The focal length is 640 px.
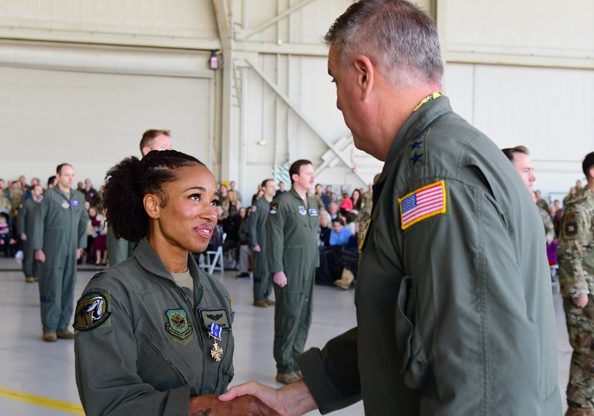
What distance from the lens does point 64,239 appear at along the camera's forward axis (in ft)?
24.1

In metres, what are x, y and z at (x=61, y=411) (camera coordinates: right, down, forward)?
(-1.74, 1.51, 4.72)

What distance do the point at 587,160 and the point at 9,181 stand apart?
16435mm

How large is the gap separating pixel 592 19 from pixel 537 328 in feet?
67.2

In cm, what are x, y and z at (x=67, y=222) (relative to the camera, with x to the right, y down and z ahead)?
(-263, 17, 736)

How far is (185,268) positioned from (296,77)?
55.3ft

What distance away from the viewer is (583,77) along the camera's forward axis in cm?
1913

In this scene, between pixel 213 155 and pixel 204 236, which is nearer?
pixel 204 236

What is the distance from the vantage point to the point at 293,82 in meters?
18.6

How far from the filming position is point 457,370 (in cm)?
115

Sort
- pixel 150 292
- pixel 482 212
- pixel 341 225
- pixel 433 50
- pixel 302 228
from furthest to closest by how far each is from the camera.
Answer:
pixel 341 225, pixel 302 228, pixel 150 292, pixel 433 50, pixel 482 212

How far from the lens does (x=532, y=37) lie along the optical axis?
19.0 meters

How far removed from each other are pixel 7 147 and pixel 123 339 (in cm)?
1831

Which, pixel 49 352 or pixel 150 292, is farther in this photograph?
pixel 49 352

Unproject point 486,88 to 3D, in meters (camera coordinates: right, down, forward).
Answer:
(5.61, -3.53, 18.98)

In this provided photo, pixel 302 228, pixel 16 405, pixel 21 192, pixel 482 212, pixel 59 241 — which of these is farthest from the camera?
pixel 21 192

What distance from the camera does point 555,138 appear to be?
19213 mm

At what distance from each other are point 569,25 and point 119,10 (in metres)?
13.1

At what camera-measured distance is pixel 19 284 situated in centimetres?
1180

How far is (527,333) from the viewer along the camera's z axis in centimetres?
116

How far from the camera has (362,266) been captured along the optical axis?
1.47 meters

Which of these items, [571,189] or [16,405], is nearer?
[16,405]

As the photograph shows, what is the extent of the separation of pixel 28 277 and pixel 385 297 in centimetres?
1215
